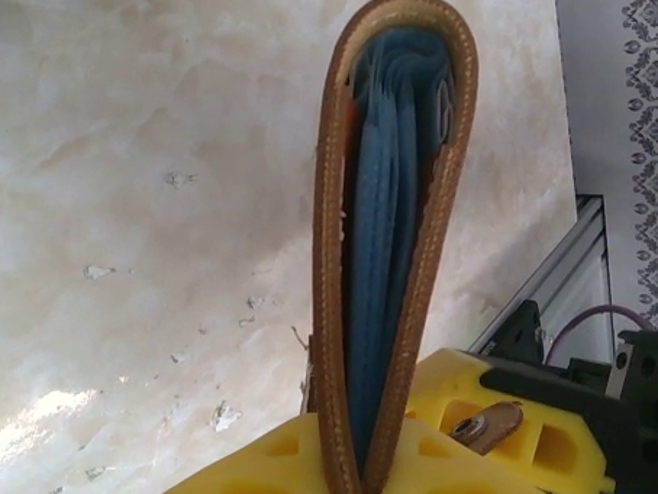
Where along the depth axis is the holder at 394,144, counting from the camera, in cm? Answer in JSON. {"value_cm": 7.7}
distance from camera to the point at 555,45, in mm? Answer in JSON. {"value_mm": 532}
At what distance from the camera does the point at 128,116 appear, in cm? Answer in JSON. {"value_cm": 23.0}
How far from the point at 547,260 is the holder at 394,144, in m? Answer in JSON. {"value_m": 0.514}
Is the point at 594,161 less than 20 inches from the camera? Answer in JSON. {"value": false}
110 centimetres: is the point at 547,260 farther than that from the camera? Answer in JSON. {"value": false}
